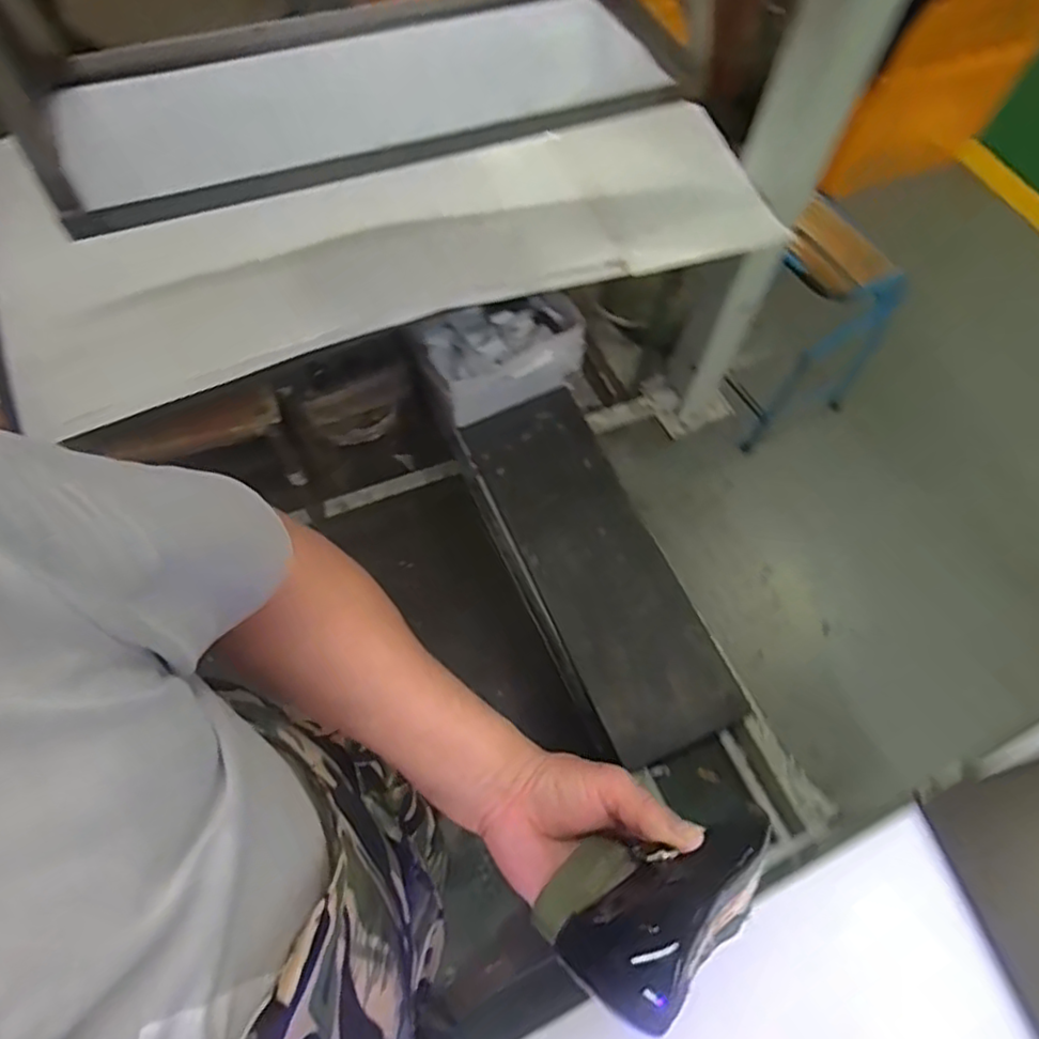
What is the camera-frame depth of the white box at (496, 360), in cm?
135.1
